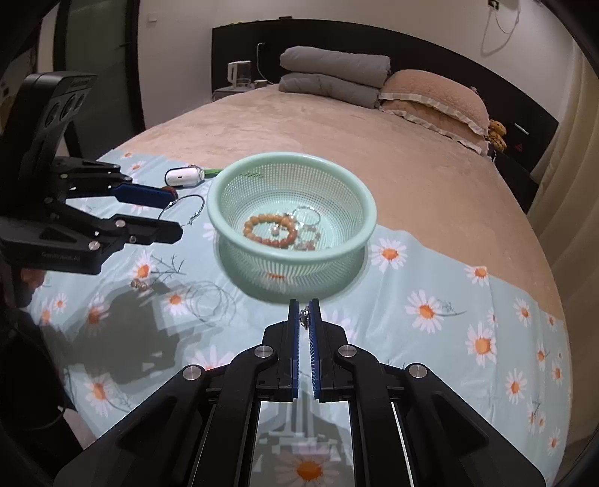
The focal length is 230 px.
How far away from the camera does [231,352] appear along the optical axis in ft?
0.71

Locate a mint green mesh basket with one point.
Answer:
(359, 199)

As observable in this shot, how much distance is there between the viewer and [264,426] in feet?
0.55

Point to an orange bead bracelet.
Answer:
(270, 229)

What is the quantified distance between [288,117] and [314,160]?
0.51 m

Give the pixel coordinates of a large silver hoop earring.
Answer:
(200, 209)

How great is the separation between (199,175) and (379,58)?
1.28 meters

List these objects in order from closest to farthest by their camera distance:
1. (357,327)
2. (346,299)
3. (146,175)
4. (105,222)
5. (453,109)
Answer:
(105,222) → (357,327) → (346,299) → (146,175) → (453,109)

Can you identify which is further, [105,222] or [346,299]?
[346,299]

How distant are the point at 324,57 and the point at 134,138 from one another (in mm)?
1071

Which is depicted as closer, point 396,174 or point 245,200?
point 245,200

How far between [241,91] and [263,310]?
1.68 m

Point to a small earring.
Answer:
[305, 315]

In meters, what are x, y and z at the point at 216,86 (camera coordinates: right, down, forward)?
(-0.832, -1.649, 1.803)

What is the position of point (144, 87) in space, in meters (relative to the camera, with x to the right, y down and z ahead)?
(-1.231, -1.289, 1.185)

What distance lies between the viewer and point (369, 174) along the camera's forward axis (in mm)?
483

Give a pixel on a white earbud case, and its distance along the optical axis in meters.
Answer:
(184, 175), 0.383 meters

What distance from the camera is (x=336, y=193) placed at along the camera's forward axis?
348mm

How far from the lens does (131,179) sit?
155 mm

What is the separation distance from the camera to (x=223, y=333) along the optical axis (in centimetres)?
23.0

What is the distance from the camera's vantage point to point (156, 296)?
0.798 feet

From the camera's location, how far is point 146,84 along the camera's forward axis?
1.18 metres
